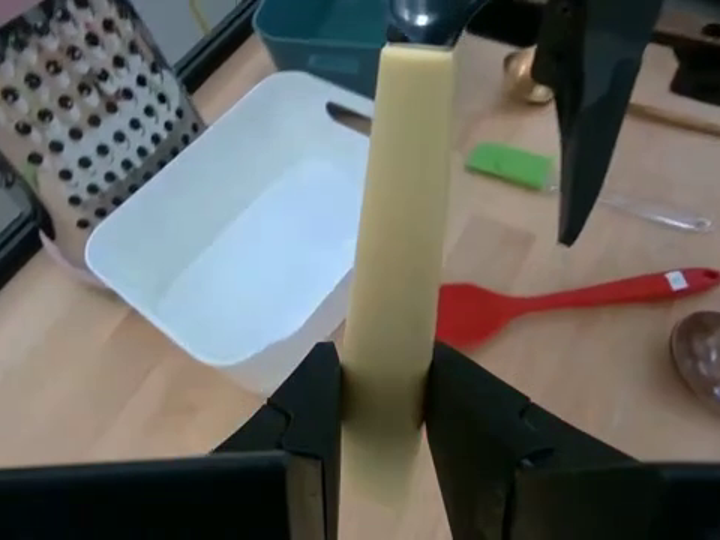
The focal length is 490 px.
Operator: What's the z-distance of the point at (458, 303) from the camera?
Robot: I'd estimate 32 centimetres.
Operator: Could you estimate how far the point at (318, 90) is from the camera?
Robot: 34 centimetres or so.
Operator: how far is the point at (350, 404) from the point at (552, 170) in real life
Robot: I get 34 centimetres.
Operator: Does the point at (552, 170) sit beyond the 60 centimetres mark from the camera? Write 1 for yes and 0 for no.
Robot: 0
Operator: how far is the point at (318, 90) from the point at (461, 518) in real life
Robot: Roughly 31 centimetres.
